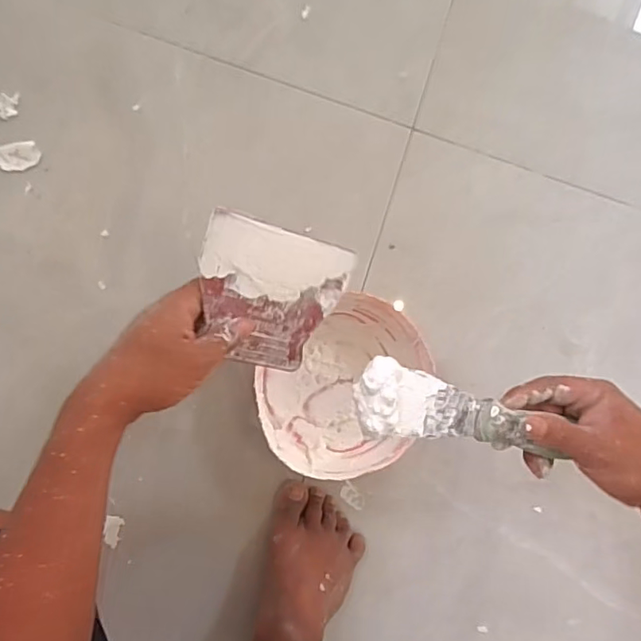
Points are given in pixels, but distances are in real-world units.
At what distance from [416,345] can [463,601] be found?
0.997ft

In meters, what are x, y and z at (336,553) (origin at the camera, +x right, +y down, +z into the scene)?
(0.014, 0.242, 0.545)

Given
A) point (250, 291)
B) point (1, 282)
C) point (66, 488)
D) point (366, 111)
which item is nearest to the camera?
point (66, 488)

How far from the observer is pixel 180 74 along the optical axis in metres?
0.55

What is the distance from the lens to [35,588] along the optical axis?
281 mm

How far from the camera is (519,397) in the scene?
421 mm

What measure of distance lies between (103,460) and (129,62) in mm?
389

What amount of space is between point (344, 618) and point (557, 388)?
1.109 feet

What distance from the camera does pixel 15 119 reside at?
20.10 inches

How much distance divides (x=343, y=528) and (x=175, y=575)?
187 mm

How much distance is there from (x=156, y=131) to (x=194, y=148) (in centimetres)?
3.9

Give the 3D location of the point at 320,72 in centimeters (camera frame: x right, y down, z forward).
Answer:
(-0.5, -23.6, 56.8)

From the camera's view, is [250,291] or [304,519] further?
[304,519]

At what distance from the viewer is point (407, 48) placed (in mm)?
586

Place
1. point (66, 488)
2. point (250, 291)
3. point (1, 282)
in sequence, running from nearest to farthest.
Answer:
point (66, 488) → point (250, 291) → point (1, 282)

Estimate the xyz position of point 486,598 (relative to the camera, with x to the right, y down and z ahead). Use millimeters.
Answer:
(183, 317, 610)

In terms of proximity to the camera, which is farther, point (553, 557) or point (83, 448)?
point (553, 557)

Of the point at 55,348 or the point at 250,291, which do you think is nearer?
the point at 250,291

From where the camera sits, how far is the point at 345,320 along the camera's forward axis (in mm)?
574

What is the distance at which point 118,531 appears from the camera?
20.62 inches

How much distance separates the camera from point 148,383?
0.35 meters

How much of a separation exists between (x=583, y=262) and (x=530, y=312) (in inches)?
3.04

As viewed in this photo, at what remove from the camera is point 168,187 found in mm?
545
